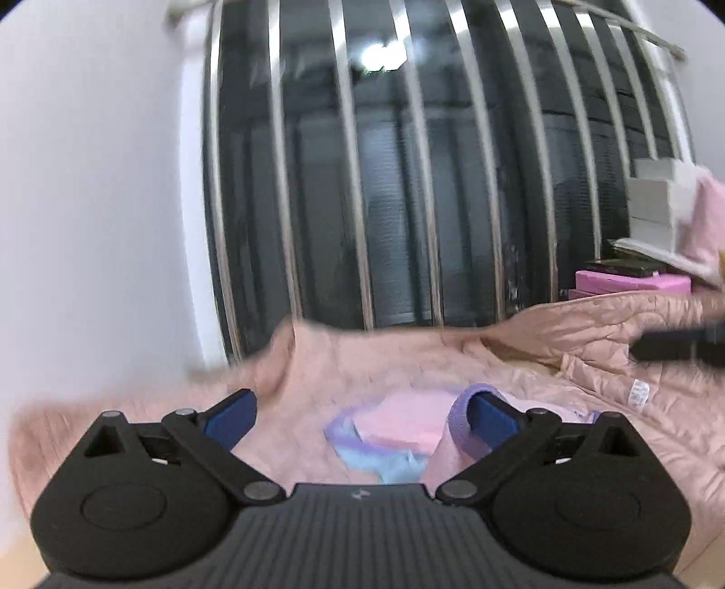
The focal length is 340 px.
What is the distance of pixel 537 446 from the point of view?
0.230 ft

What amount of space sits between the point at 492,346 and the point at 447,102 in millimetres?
531

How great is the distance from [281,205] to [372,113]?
0.30 m

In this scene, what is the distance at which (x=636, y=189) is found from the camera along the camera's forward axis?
534mm

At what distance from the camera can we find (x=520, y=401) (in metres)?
0.39

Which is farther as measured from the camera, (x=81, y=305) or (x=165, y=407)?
(x=165, y=407)

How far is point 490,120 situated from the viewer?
0.65 meters

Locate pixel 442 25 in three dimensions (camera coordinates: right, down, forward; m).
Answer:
(0.190, -0.679, 0.585)

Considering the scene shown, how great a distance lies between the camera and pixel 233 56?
1.955 ft

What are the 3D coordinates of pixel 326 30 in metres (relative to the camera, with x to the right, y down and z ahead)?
(-0.083, -0.619, 0.562)

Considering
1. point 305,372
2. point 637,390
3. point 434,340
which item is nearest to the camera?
point 637,390

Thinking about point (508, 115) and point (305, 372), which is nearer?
point (305, 372)

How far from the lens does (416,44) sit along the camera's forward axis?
0.60m

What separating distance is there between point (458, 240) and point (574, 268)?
0.903ft

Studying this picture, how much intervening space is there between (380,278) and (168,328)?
445 millimetres

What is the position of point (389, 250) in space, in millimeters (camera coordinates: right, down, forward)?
(54, -120, 691)

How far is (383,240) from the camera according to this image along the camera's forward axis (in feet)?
2.25

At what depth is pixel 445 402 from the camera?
41.9 cm

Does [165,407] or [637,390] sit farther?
[165,407]

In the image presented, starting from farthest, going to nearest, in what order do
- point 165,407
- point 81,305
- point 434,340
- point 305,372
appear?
point 434,340
point 305,372
point 165,407
point 81,305

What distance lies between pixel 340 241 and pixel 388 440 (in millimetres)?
429

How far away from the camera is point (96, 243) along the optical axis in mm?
393

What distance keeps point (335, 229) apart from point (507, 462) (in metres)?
0.64
